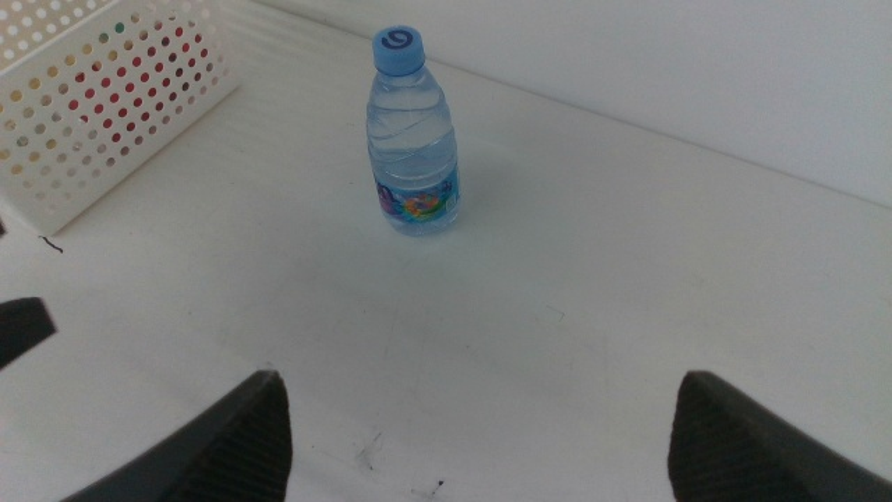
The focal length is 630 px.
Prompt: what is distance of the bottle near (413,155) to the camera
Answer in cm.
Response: About 43.5 cm

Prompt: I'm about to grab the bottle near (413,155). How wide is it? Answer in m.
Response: About 0.058 m

